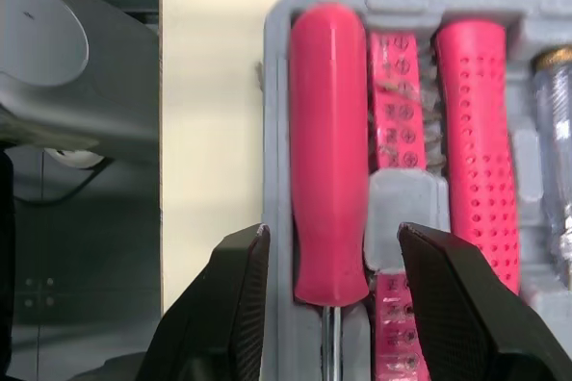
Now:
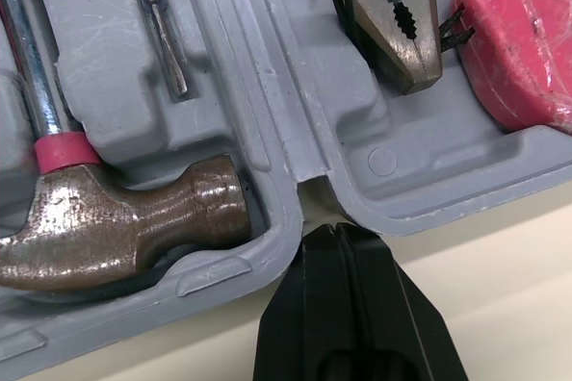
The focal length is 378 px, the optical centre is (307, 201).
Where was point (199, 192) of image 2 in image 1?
out of view
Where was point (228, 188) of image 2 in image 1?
out of view
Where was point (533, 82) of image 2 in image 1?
out of view
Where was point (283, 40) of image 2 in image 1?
out of view
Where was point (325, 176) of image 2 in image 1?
out of view
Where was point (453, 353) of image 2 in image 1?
on the gripper
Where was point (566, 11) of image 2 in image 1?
out of view
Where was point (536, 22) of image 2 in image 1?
out of view
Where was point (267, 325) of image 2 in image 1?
on the gripper
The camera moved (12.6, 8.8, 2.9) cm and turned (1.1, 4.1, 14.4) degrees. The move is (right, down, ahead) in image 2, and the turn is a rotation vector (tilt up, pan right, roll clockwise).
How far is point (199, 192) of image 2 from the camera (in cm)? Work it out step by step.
Match in image 1: out of view, so can't triangulate
Depth ≈ 8.4 cm
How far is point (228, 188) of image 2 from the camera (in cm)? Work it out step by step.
Match in image 1: out of view, so can't triangulate
Depth ≈ 8.5 cm
